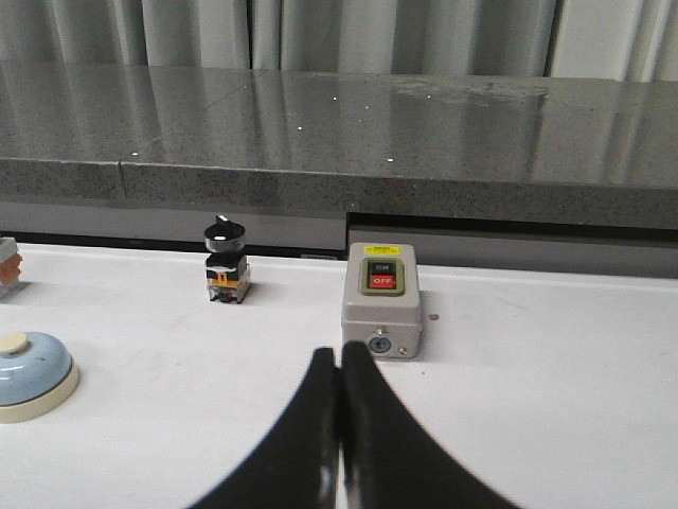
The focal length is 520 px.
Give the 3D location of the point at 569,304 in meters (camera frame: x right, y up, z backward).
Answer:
(0.209, -0.056, -0.469)

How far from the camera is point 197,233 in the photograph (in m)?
0.545

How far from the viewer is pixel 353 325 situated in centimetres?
38.3

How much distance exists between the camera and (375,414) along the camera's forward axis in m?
0.083

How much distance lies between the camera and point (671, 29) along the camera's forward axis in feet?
3.124

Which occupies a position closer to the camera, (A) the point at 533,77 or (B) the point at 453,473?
(B) the point at 453,473

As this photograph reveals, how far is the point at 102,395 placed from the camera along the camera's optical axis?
1.184 feet

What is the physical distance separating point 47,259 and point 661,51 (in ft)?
3.470

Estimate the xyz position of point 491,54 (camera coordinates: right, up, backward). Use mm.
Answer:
(305, 368, -1030)

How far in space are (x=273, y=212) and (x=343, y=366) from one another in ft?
1.434

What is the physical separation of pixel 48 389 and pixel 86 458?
58 mm

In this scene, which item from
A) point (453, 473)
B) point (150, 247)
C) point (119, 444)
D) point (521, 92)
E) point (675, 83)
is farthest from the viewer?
point (675, 83)

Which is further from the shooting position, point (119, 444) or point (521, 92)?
point (521, 92)

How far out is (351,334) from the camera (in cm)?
38.9

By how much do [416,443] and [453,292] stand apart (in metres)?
0.421

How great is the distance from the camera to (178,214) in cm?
53.4

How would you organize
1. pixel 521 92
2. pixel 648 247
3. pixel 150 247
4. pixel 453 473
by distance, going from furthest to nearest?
pixel 521 92 → pixel 150 247 → pixel 648 247 → pixel 453 473

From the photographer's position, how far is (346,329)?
15.21 inches

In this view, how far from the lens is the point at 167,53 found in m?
1.068

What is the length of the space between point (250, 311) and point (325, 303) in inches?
2.62

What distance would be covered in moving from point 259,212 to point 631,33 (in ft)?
2.695

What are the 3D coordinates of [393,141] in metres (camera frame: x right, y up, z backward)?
(0.066, 0.115, -0.596)
